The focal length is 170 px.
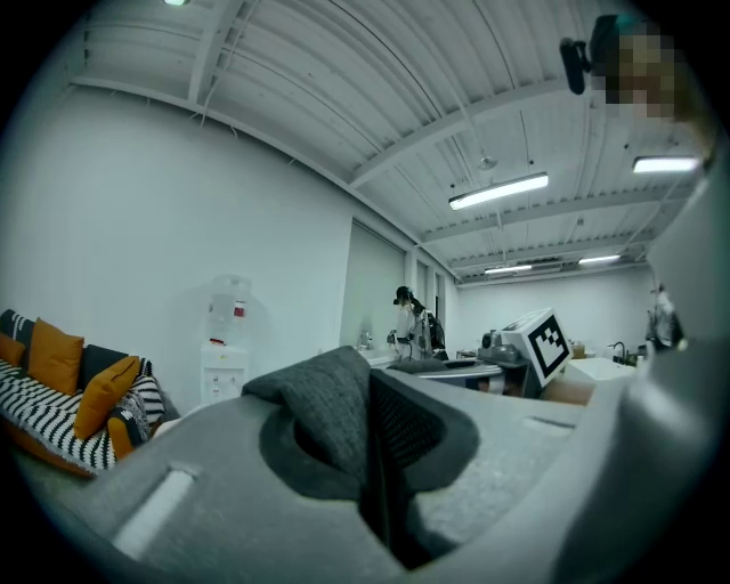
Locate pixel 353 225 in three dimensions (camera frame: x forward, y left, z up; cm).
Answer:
(242.7, 18.1, 92.5)

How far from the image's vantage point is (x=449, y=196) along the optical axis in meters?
2.19

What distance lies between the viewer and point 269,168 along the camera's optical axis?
1.42 m

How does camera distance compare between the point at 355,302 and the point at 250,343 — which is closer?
the point at 250,343

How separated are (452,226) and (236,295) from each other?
3320 millimetres

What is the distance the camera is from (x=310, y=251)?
5.648 ft

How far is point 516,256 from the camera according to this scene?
328.0 centimetres

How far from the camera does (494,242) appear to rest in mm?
3172

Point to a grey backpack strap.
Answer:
(325, 412)

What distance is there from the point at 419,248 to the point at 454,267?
5.075ft

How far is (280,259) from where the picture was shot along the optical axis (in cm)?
147.8

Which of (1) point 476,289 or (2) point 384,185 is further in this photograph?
(1) point 476,289

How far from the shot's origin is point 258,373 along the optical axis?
1.22m

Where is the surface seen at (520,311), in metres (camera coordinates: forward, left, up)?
(3.772, -4.259, -0.647)

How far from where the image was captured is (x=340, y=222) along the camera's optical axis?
205.6 centimetres

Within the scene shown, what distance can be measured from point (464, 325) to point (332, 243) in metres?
4.63

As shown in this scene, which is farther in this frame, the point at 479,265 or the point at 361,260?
the point at 479,265

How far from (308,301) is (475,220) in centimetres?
296.4
